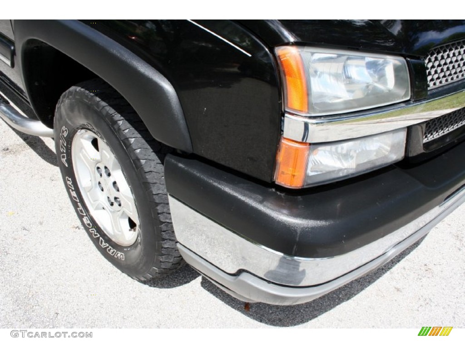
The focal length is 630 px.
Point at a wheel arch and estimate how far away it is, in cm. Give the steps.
Pixel: (93, 65)
Opposite edges: (15, 36), (184, 118)
Span in the image = sqrt((184 - 15)^2 + (118 - 36)^2) = 188 px
Real span ≈ 67.4 cm
Distance from the camera = focal length * real span / span in the image = 630 * 67.4 / 188 = 225.9 cm
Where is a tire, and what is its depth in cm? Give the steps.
Pixel: (115, 179)
Opposite edges: (77, 84), (154, 277)
Span in the image = sqrt((154 - 77)^2 + (277 - 84)^2) = 208 px
Real span ≈ 83.8 cm
Distance from the camera = focal length * real span / span in the image = 630 * 83.8 / 208 = 253.8 cm
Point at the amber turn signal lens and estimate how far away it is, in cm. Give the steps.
Pixel: (293, 78)
Opposite edges: (287, 45), (301, 112)
Span in the image = sqrt((301 - 287)^2 + (112 - 45)^2) = 68 px
Real span ≈ 19.9 cm
Distance from the camera = focal length * real span / span in the image = 630 * 19.9 / 68 = 184.4 cm
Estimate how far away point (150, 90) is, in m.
2.11
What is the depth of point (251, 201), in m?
1.99
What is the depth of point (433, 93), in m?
2.07
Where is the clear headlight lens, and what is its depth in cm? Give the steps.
Pixel: (341, 79)
Opposite edges: (283, 78), (408, 82)
Span in the image = sqrt((408 - 283)^2 + (82 - 78)^2) = 125 px
Real span ≈ 37.8 cm
Distance from the camera = focal length * real span / span in the image = 630 * 37.8 / 125 = 190.5 cm
